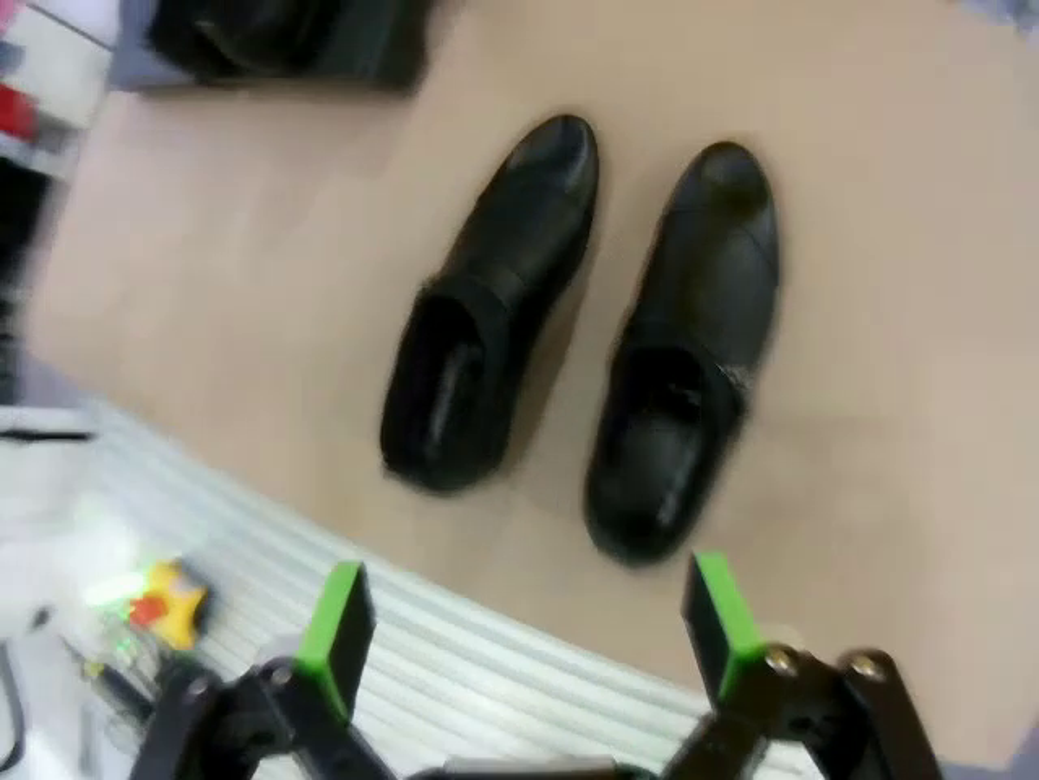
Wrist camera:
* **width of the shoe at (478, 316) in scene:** 7.2 centimeters
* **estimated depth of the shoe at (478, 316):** 31.9 centimeters
